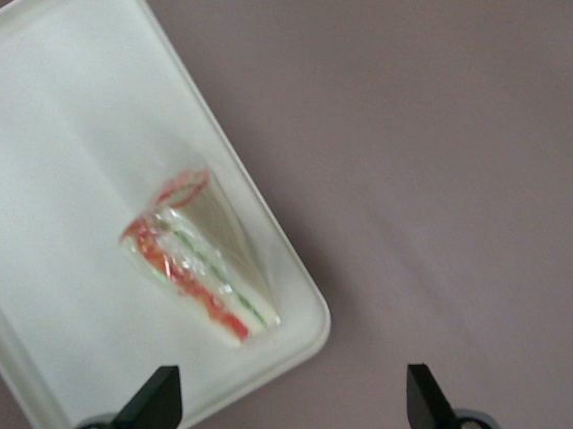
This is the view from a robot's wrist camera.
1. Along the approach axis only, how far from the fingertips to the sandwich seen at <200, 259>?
Still 11.1 centimetres.
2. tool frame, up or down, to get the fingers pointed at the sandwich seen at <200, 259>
You'd move up.
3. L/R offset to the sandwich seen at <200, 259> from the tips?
7.1 centimetres left, approximately.
